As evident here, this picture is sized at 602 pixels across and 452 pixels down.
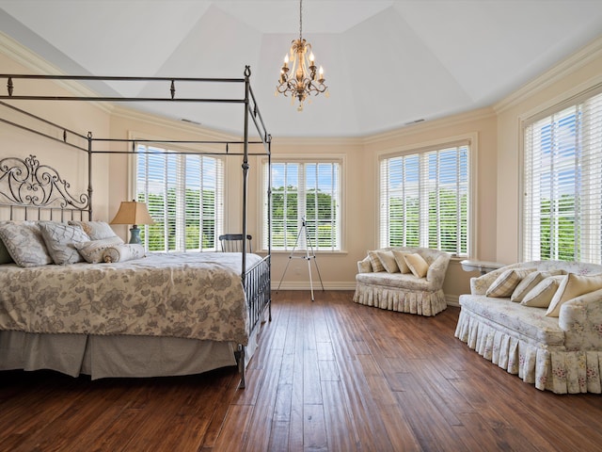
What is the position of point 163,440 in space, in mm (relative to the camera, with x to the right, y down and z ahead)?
(-750, 1165, 1653)

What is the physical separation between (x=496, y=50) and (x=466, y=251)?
2.63 metres

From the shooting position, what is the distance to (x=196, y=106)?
4516 mm

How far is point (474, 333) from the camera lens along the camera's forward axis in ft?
9.53

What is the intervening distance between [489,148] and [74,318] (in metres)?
5.09

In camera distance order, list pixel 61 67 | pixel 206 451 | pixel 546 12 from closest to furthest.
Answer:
pixel 206 451 → pixel 546 12 → pixel 61 67

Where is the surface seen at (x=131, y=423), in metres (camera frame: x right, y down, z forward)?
(-1.01, 1.17, 1.80)

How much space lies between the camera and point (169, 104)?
14.2 ft

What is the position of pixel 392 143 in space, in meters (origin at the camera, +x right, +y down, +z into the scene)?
(1.59, -1.43, 5.26)

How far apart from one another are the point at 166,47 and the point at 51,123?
1.53 metres

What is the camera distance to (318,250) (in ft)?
18.2

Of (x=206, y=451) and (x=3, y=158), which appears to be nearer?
(x=206, y=451)

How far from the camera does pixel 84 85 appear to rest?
144 inches

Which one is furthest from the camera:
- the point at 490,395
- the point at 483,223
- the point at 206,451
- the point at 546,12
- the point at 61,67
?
the point at 483,223

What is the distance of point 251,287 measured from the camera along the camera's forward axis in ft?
8.82

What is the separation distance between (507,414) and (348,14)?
4177mm

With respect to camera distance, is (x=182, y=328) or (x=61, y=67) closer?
(x=182, y=328)

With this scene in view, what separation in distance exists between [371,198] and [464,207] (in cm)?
151

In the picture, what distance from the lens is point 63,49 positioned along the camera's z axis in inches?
117

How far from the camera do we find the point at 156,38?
3.45m

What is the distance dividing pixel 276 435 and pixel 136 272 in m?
1.43

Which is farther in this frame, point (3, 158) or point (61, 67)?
point (61, 67)

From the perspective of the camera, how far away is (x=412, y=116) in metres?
4.62
